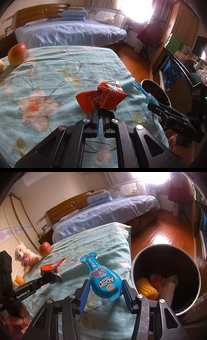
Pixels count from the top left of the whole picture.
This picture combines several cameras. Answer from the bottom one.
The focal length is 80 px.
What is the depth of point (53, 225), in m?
1.672
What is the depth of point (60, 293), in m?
0.170
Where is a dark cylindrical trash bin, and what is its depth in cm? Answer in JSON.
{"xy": [134, 270], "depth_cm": 17.4}
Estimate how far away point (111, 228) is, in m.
0.316
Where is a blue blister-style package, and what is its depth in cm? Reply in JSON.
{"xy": [103, 280], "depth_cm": 11.0}
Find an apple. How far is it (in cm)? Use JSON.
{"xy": [44, 249], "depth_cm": 35.6}
